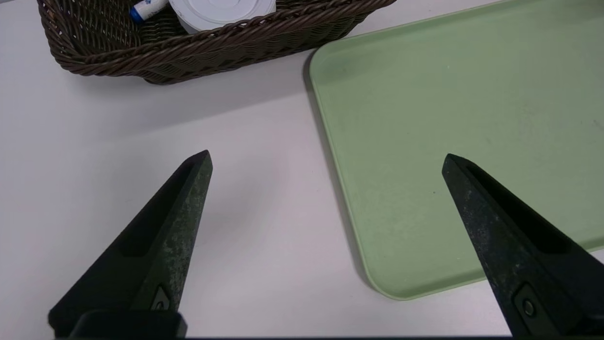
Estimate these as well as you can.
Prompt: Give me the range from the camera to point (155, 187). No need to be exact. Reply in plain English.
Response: Point (155, 187) has a depth from the camera of 32 cm.

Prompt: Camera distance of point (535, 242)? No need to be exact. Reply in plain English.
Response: Relative to the camera, point (535, 242) sits at a depth of 8 cm.

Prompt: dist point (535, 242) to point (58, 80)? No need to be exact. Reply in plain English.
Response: The direct distance between point (535, 242) and point (58, 80) works out to 45 cm.

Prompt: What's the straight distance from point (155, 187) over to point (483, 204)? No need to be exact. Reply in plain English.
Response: The vector from point (155, 187) to point (483, 204) has a length of 31 cm.

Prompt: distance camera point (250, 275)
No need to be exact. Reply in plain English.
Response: The distance between the lens and point (250, 275) is 30 cm.

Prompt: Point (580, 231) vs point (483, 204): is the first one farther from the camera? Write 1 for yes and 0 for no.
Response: 1

